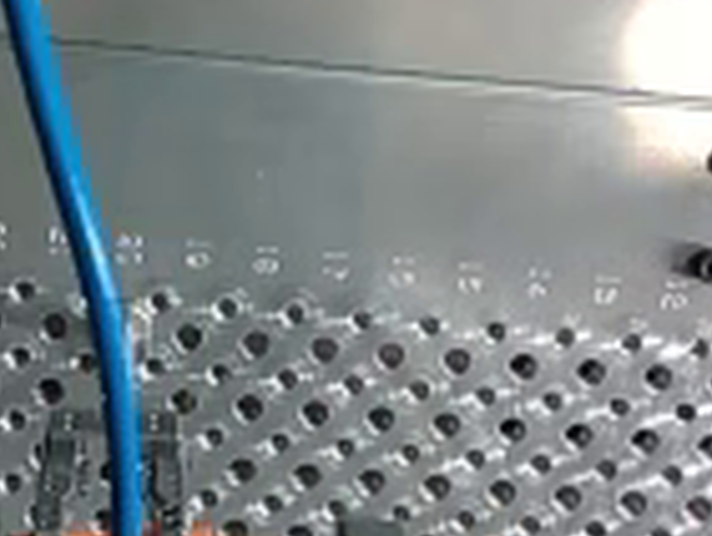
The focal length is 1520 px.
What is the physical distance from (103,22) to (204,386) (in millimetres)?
109

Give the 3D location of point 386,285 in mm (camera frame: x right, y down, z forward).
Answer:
(9, 5, 450)

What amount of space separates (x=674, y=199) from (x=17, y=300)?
0.191 metres

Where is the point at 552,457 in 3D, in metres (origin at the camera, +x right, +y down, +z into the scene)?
(0.059, 0.058, 0.469)

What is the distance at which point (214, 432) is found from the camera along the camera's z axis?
1.501ft

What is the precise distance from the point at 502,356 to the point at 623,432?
0.045 meters

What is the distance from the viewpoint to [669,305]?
464 millimetres

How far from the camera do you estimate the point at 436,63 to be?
17.25 inches

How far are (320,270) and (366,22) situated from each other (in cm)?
7.0

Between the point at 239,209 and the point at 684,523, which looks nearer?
the point at 239,209

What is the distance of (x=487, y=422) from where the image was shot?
46.4cm

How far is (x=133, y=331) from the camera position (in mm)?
441

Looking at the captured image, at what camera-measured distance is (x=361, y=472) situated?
46.2 centimetres

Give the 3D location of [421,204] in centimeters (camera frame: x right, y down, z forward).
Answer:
(1.8, -1.8, 44.6)

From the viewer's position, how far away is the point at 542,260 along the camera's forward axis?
0.455 metres

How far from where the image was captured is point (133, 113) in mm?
429

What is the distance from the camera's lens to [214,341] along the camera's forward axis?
0.447 m

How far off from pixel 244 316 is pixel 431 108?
0.079 m

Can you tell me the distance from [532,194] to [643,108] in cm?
3.8
